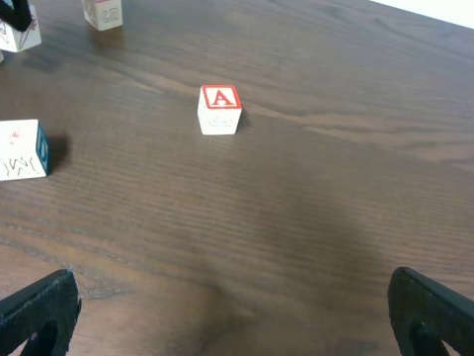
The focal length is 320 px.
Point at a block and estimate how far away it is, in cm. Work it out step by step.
Pixel: (15, 151)
Endpoints: (13, 121), (16, 179)
Size in the image = sqrt((16 - 13)^2 + (179 - 121)^2) = 58 px
Real size: about 3.9 cm
Distance from the camera = focal length * real size / size in the image = 320 * 3.9 / 58 = 21.5 cm
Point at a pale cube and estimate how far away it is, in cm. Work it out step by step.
Pixel: (105, 14)
Endpoints: (84, 15), (121, 15)
Size in the image = 121 - 84 = 37 px
Real size: about 3.9 cm
Distance from the camera = focal length * real size / size in the image = 320 * 3.9 / 37 = 33.7 cm
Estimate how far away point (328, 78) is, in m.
0.362
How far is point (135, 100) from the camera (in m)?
0.287
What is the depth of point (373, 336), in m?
0.203
